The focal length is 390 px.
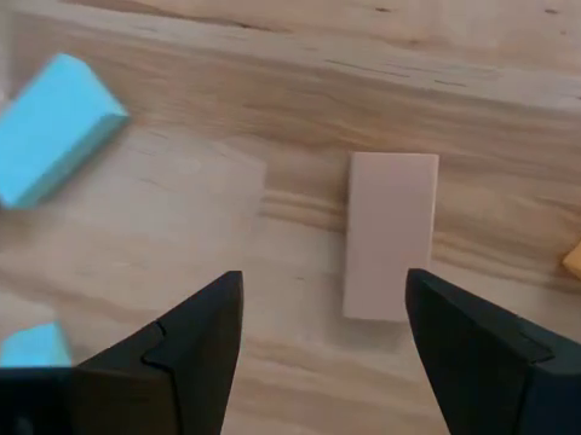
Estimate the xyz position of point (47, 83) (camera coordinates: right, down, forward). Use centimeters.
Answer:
(-9.5, -5.2, 15.2)

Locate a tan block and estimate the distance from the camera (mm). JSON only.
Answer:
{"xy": [392, 236], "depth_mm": 154}

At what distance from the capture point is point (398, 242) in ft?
0.504

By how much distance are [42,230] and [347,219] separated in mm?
137

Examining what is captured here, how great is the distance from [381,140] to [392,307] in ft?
0.217

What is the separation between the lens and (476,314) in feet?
0.249

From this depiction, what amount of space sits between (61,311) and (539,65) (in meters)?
0.222

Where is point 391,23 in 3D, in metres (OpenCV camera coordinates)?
(0.037, -0.072, 0.144)

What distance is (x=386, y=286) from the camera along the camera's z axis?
0.157 meters

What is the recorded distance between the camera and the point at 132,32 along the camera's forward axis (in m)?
0.160

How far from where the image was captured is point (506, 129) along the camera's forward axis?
14.3 centimetres

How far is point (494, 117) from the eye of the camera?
0.143 meters

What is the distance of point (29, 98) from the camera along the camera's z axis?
0.506 feet

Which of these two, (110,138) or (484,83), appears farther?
(110,138)

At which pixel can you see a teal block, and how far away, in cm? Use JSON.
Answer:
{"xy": [45, 131], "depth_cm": 15.4}

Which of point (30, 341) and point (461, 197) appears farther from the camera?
point (30, 341)

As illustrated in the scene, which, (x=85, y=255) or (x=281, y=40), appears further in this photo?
(x=85, y=255)

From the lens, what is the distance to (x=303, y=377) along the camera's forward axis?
167 millimetres

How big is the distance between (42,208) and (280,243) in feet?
0.358
